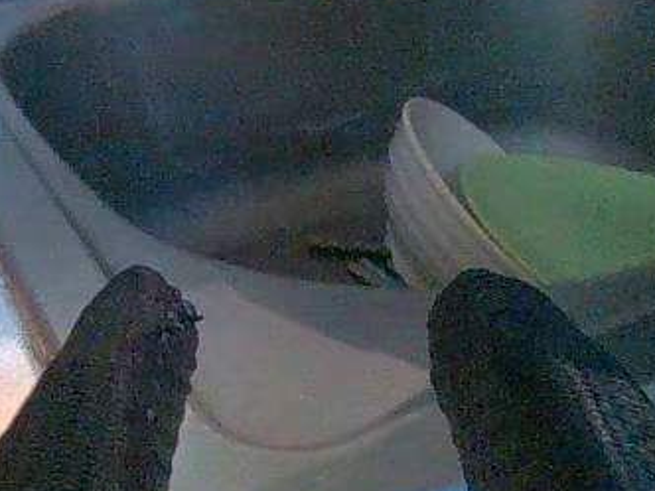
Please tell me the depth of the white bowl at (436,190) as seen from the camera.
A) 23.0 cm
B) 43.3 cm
B
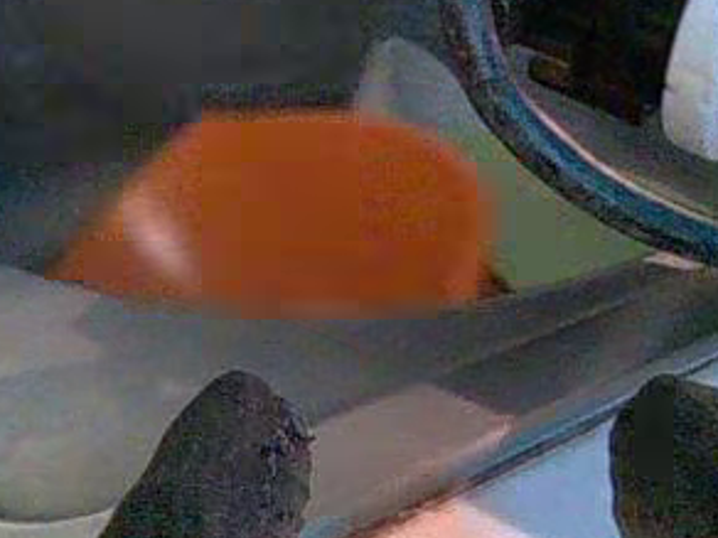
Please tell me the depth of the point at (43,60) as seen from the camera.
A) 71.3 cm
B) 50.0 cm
B
